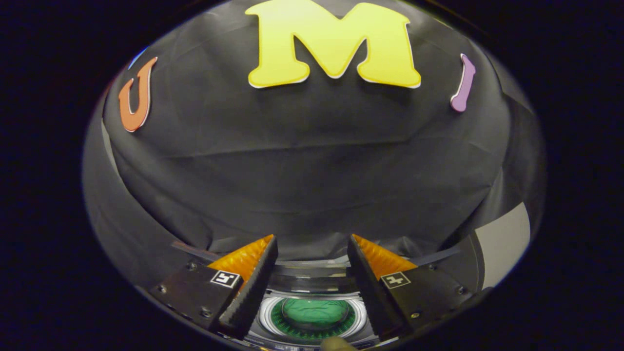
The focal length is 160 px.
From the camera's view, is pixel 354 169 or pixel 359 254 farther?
pixel 354 169

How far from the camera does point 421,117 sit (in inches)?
12.34

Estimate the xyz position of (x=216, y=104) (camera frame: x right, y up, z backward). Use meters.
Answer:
(-0.218, 0.181, -0.252)

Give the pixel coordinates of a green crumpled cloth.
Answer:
[314,312]

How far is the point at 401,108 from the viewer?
300mm

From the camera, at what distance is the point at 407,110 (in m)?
0.302

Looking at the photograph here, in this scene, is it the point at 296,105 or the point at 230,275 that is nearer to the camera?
the point at 230,275

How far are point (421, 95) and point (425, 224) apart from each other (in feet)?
2.313

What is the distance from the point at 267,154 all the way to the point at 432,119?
461 millimetres

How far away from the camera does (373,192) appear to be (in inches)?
19.23

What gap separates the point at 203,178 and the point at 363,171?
0.483 metres

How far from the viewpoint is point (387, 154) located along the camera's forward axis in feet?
1.283

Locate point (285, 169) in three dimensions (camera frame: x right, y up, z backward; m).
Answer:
(-0.080, 0.023, -0.401)

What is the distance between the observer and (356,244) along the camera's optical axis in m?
0.127

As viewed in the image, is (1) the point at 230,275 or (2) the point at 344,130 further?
(2) the point at 344,130

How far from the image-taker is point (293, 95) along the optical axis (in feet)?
0.882

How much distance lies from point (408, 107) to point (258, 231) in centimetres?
75.2

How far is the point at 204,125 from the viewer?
0.281 metres
